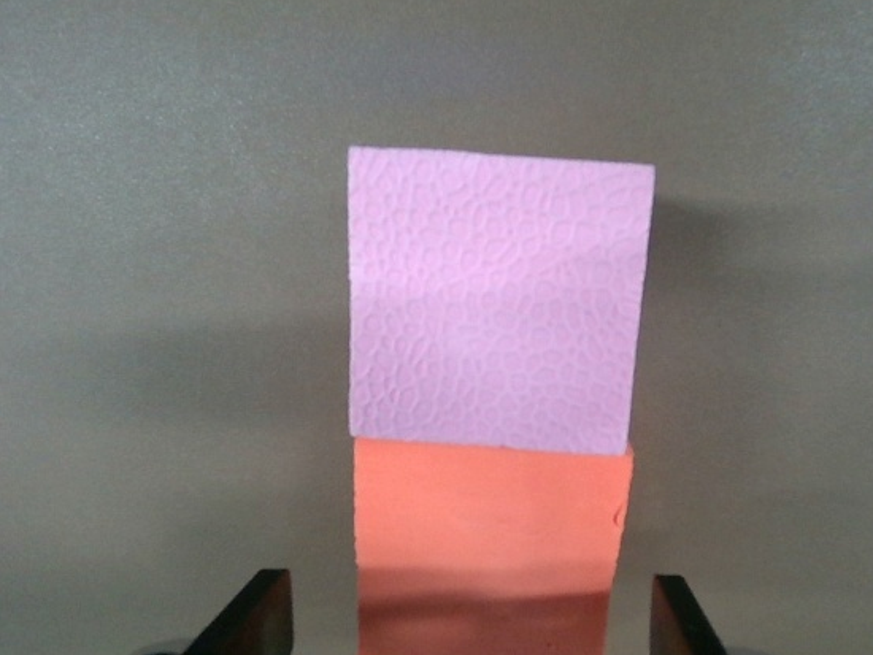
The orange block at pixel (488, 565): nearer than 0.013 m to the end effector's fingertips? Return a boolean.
false
